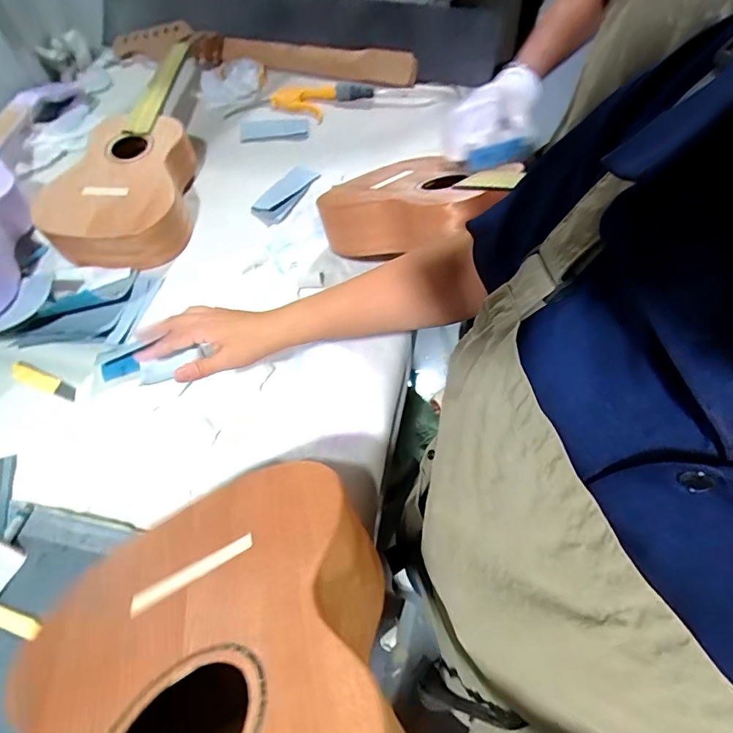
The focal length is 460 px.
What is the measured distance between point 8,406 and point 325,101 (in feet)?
2.294

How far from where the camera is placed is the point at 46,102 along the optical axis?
2.756 ft

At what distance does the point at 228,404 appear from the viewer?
0.565 m

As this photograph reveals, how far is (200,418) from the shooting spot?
1.843ft

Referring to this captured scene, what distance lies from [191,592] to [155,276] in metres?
0.521

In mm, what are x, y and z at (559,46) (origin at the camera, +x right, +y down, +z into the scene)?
(247, -411, 585)

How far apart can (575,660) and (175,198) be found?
0.720 metres

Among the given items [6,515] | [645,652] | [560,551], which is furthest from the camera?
[6,515]

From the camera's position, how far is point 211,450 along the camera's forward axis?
21.33 inches

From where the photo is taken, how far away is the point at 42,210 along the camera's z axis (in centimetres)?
62.3

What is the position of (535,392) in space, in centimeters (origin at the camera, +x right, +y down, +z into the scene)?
(7.8, 1.2, 21.1)

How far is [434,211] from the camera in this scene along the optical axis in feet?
1.629

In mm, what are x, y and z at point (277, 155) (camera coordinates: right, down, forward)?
(-155, -369, 797)

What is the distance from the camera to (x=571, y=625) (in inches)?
7.19

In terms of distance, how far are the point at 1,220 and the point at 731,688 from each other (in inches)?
34.53

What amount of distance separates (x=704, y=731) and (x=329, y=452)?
42.2 cm

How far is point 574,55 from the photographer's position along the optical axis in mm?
591

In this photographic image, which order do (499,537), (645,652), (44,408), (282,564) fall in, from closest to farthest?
(645,652), (499,537), (282,564), (44,408)

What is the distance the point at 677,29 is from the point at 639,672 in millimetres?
540

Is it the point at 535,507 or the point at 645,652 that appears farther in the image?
the point at 535,507

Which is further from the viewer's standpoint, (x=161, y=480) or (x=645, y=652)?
(x=161, y=480)

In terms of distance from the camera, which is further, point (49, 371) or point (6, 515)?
point (49, 371)

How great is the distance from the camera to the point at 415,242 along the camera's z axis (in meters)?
0.565
